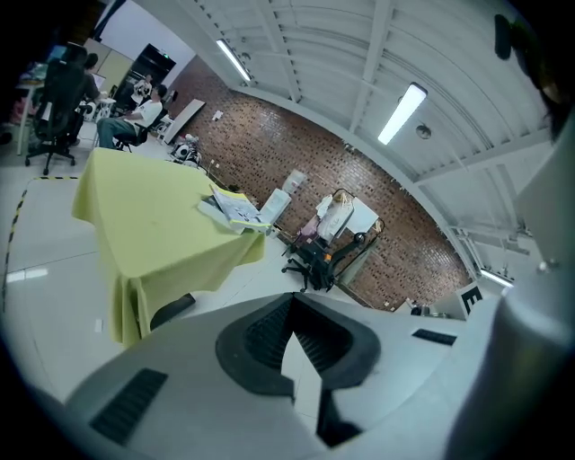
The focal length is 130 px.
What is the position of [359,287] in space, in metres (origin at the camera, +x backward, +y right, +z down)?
(-2.566, 1.496, 1.234)

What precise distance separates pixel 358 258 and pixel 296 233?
1.238 metres

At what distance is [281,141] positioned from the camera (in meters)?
2.617

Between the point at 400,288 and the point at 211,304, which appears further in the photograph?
the point at 400,288

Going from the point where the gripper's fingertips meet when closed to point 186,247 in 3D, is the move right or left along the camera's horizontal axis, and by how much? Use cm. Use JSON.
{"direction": "left", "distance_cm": 24.3}

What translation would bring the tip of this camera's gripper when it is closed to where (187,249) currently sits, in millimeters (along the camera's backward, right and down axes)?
(-154, -239, -7)

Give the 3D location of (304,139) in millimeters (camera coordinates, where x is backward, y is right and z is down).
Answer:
(-2518, 309, -1861)

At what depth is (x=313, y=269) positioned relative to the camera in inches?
80.28

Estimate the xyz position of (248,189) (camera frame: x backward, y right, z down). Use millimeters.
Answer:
(-2845, -894, -877)

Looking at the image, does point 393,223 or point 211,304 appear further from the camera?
point 393,223

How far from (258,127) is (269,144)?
1.916ft

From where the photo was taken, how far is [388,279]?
8.000 feet

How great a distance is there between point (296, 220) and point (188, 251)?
2473mm

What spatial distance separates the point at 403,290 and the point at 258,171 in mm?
4239

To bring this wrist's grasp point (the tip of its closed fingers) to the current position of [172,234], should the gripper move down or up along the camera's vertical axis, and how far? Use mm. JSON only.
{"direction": "up", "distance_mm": 42}

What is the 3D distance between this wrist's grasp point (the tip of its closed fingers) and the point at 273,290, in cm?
141.5

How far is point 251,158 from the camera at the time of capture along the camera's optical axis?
109.51 inches

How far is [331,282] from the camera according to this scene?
2.189m

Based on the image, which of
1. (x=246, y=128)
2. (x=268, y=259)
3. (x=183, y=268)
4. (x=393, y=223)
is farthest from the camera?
(x=246, y=128)

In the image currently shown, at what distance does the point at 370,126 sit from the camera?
6.633ft

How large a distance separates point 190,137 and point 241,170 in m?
2.060

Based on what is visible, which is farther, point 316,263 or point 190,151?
point 190,151

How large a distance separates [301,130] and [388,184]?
210.1 centimetres

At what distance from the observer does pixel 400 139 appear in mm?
1756

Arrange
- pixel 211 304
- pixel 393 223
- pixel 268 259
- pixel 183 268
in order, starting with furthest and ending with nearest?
pixel 393 223
pixel 268 259
pixel 211 304
pixel 183 268

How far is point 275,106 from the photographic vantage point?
255.8cm

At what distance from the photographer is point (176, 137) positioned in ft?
9.679
